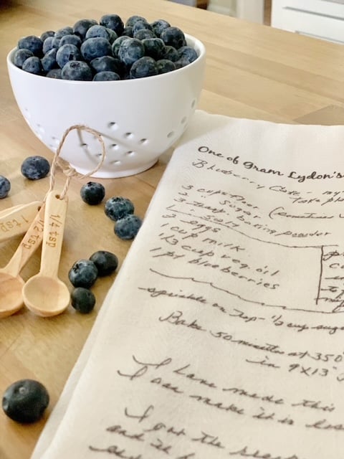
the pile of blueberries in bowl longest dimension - 11.1 cm
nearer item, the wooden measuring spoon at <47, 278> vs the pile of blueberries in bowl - the wooden measuring spoon
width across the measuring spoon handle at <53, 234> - 1.1 cm
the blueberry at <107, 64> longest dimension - 2.0 cm
